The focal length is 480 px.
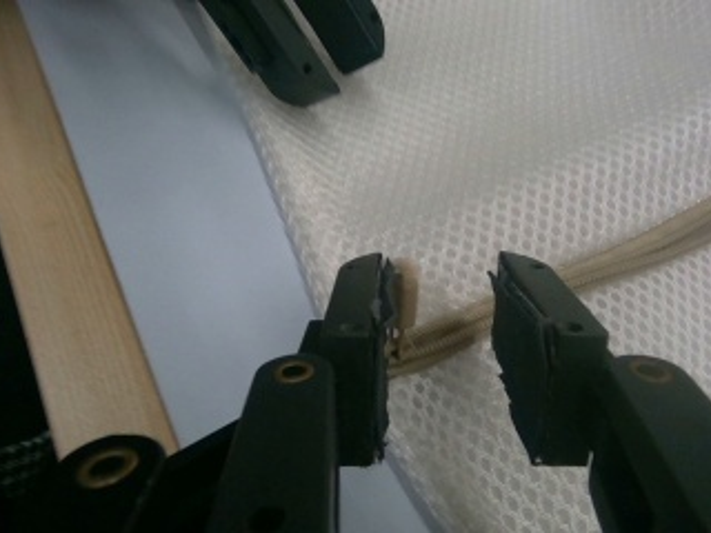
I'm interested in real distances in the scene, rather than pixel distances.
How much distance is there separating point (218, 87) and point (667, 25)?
166 mm

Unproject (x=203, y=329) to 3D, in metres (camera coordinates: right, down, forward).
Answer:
(-0.041, 0.017, 0.137)

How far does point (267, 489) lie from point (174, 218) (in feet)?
0.385

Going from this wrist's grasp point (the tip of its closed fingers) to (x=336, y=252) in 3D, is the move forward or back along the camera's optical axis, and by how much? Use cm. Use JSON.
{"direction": "forward", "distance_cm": 3.0}

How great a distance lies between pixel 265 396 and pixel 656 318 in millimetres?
113

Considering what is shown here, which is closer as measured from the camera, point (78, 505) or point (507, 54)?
point (78, 505)

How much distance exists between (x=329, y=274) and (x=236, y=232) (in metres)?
0.033

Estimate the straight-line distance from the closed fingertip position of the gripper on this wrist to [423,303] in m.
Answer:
0.004

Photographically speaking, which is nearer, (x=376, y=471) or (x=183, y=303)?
(x=376, y=471)

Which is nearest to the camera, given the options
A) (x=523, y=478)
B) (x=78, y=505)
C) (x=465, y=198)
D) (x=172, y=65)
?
(x=78, y=505)

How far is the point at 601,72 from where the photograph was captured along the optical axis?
0.534 ft

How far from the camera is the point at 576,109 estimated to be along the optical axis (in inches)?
6.09

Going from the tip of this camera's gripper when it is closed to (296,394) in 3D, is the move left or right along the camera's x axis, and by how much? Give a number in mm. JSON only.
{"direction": "left", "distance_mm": 27}

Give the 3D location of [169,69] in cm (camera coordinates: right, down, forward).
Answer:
(-6.4, -6.9, 17.5)

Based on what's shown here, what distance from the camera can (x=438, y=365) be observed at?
10.3cm

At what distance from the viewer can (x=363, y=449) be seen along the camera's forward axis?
0.073 meters

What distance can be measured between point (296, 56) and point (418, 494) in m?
0.120

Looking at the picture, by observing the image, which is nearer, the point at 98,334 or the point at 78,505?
the point at 78,505

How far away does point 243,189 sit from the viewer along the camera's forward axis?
15.5 centimetres

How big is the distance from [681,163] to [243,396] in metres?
0.146

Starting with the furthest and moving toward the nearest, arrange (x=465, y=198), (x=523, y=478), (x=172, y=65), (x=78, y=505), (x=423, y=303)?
1. (x=172, y=65)
2. (x=465, y=198)
3. (x=423, y=303)
4. (x=523, y=478)
5. (x=78, y=505)

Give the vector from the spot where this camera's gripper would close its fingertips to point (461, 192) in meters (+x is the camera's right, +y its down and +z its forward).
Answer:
(0.013, -0.029, 0.032)

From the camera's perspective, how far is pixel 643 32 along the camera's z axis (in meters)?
0.170

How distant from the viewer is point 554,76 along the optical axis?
164 millimetres

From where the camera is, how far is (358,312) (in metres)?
0.079

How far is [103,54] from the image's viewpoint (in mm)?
178

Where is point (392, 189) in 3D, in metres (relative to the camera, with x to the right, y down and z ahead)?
(0.012, -0.023, 0.147)
